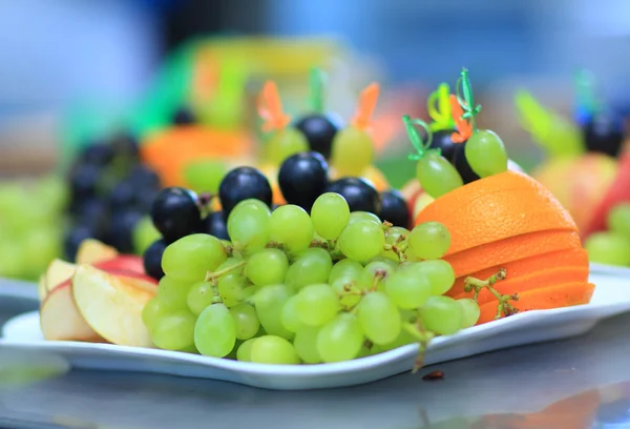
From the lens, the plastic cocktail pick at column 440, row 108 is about 23.1 inches away.
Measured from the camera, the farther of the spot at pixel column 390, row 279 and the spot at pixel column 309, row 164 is the spot at pixel column 309, row 164.
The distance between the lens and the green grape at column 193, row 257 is 20.3 inches.
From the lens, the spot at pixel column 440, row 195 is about 21.9 inches away.
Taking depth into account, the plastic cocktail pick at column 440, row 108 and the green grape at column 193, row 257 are 5.8 inches apart.
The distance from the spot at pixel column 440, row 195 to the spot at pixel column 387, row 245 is 2.1 inches.
